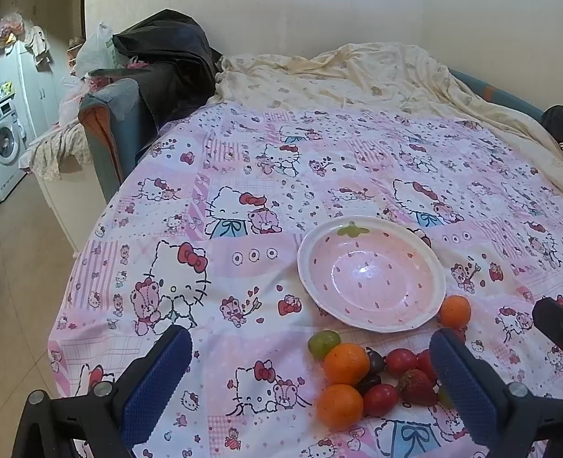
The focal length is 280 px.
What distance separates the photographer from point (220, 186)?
1.558ft

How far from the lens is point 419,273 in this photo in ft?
1.152

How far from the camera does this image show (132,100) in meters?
0.489

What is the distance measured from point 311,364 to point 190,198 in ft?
0.977

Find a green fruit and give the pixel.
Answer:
[445, 397]

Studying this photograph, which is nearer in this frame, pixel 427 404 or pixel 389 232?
pixel 427 404

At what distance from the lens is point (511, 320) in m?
0.255

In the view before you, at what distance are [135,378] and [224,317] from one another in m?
0.235

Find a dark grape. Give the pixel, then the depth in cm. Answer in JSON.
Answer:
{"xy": [374, 361], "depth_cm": 24.7}

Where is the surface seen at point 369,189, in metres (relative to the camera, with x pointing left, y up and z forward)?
(-0.158, 0.073, 0.489)

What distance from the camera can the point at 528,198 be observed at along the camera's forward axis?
49.4 cm

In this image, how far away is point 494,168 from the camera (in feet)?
1.948

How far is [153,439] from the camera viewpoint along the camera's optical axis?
0.173 metres

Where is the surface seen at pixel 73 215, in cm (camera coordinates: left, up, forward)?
(68.5, 5.8, 73.5)

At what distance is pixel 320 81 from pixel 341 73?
17.0cm

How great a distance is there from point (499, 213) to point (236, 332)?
0.520 meters

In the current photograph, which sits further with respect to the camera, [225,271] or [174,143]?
[174,143]

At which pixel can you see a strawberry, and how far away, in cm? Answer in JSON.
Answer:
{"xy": [415, 385], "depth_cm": 20.6}

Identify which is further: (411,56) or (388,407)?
(411,56)

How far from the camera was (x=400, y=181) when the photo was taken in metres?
0.505
